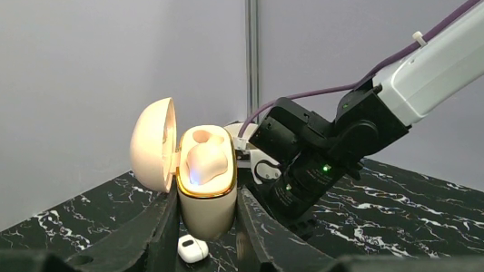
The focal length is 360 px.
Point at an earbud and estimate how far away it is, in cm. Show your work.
Location: (206, 157)
Endpoints: (187, 164), (225, 156)
Size in the image = sqrt((225 - 187)**2 + (164 - 156)**2) = 39 px
Actual size ~ 1.4 cm
Distance from the camera = focal length * actual size / size in the image = 360 * 1.4 / 39 = 12.9 cm
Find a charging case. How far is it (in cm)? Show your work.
Location: (208, 204)
Endpoints: (142, 113), (233, 208)
Size in the image = sqrt((233 - 142)**2 + (208 - 113)**2) = 132 px
Actual size ~ 4.8 cm
Distance from the camera = focal length * actual size / size in the image = 360 * 4.8 / 132 = 13.1 cm
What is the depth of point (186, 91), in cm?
89.1
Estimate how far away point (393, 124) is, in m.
0.360
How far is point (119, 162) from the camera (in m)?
0.808
